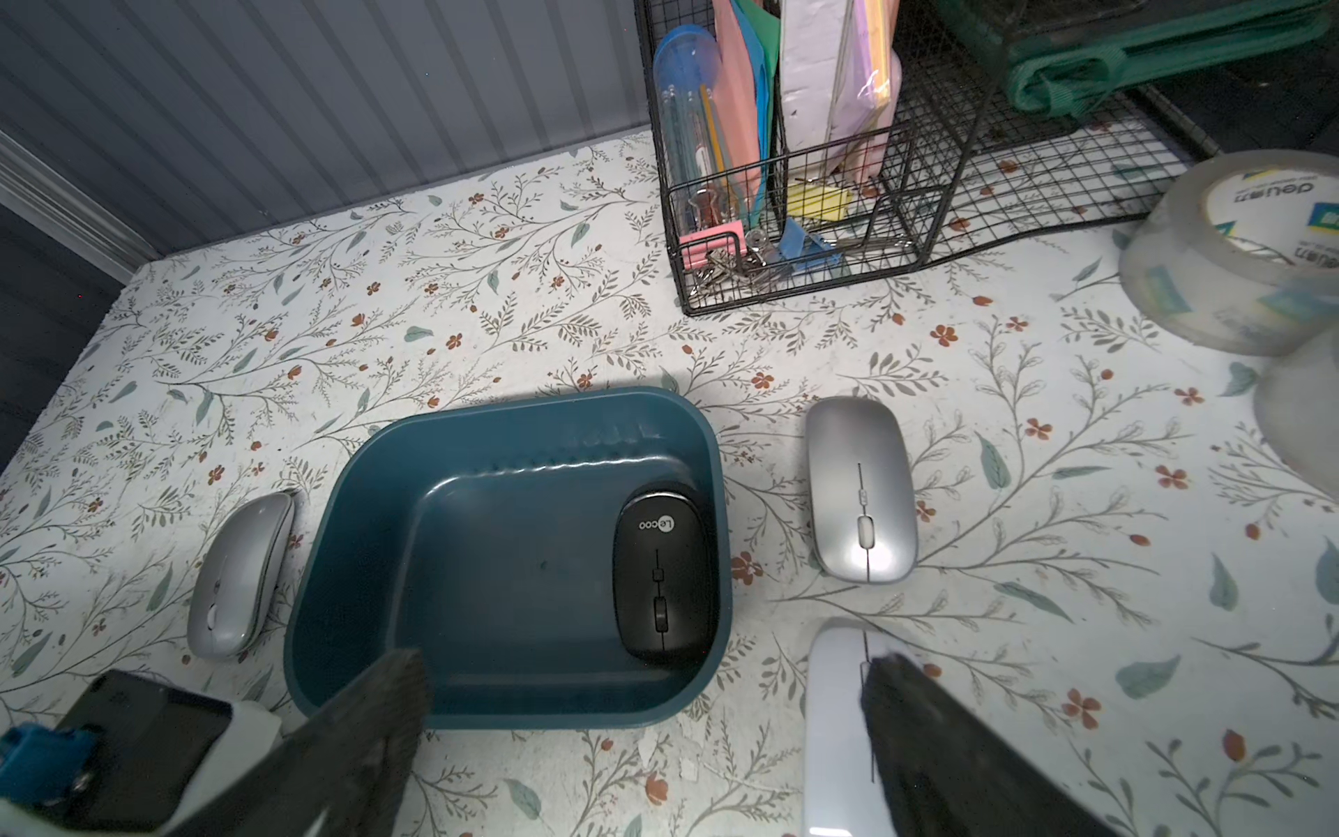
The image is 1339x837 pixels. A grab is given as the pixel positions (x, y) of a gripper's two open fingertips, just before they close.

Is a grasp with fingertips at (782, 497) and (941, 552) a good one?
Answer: Yes

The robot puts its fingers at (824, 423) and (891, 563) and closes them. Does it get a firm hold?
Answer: No

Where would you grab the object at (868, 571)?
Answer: [[789, 484], [924, 486]]

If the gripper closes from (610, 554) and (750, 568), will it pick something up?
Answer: Yes

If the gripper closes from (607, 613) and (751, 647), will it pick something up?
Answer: Yes

